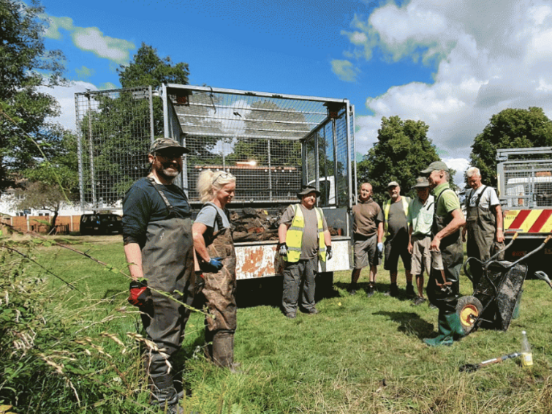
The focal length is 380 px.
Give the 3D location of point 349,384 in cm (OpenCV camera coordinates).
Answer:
(52, 125, 267)

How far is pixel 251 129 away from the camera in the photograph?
6980 millimetres

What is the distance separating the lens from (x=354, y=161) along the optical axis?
5.39 meters

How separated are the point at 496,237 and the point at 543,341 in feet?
4.71

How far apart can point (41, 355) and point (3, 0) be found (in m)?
25.0

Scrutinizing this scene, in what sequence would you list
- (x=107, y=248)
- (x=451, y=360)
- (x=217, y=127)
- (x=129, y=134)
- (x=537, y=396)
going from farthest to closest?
(x=107, y=248) → (x=217, y=127) → (x=129, y=134) → (x=451, y=360) → (x=537, y=396)

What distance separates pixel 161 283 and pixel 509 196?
6866 mm

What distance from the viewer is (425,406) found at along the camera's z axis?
2279 millimetres

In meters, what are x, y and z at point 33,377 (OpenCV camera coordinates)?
(-1.10, 0.78, 1.84)

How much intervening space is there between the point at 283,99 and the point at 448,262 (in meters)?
3.13

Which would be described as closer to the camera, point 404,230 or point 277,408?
point 277,408

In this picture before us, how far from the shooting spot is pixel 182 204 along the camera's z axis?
8.84ft

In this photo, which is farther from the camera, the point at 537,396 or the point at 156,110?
the point at 156,110

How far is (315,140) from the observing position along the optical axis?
7.04 m

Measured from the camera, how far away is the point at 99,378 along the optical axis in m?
1.89

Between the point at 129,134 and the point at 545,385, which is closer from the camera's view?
the point at 545,385

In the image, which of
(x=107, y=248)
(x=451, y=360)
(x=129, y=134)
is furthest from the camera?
(x=107, y=248)

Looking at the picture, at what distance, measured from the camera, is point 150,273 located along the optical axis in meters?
2.49

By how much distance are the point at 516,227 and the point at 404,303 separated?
3102 mm

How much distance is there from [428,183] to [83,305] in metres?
3.98

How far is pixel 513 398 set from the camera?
2.30 metres

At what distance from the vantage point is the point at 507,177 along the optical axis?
7.60 m

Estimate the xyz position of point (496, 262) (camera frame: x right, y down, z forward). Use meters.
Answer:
(2.24, 0.56, 3.73)
